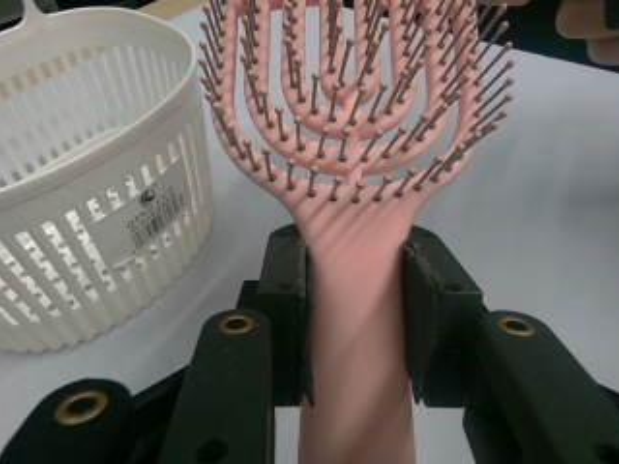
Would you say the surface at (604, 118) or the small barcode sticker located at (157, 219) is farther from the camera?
The surface at (604, 118).
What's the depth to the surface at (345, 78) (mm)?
I'd say 87 millimeters.
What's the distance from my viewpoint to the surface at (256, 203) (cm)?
27.4 centimeters from the camera.
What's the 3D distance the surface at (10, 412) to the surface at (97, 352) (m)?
Looks like 0.040 meters.
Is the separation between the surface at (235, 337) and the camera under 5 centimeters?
no
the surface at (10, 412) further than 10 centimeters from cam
yes
